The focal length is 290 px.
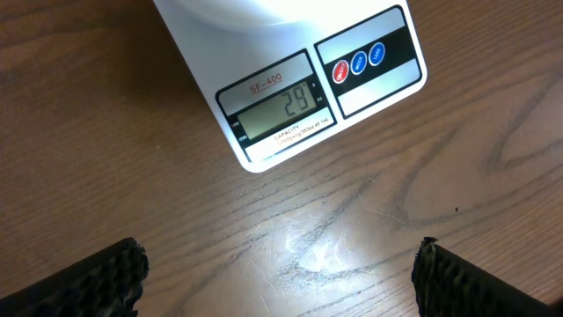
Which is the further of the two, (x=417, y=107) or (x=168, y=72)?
(x=417, y=107)

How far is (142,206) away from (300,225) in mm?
118

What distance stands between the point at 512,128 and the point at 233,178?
0.777ft

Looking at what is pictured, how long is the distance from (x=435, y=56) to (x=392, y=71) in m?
0.051

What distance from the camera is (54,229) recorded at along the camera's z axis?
0.646 feet

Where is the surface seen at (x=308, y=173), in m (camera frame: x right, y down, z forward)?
(0.018, 0.011, 0.219)

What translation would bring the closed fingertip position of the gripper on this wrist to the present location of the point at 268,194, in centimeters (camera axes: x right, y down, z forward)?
(-1.1, -0.7, 12.1)

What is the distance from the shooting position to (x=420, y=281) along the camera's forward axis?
9.7 centimetres

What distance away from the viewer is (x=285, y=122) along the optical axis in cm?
19.5

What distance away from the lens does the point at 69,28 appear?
185 millimetres

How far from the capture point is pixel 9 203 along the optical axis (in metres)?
0.191

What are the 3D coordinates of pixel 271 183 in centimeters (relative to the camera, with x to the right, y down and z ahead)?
(-1.0, 1.8, 21.6)

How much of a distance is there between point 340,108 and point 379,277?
0.145 meters

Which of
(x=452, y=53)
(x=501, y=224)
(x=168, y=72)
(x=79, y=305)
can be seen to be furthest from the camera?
(x=501, y=224)

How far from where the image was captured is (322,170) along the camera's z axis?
0.724 ft

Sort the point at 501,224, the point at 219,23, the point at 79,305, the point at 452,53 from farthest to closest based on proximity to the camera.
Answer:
the point at 501,224 → the point at 452,53 → the point at 219,23 → the point at 79,305

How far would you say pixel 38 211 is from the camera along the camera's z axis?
0.637 feet

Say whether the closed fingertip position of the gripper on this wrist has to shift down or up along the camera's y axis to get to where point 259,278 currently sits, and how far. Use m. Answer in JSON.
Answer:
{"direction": "down", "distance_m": 0.060}

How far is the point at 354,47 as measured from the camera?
0.631 feet

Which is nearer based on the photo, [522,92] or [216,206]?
[216,206]

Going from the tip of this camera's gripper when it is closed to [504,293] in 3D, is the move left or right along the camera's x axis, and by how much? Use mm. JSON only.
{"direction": "right", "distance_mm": 50}

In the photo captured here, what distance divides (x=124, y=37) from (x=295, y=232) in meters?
0.184

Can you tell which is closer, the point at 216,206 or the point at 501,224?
the point at 216,206

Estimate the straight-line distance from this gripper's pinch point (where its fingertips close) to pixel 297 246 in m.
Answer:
0.135

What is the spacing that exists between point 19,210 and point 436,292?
0.821ft

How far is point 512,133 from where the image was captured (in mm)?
241

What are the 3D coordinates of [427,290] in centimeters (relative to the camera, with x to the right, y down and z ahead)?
(4.6, 4.2, 9.2)
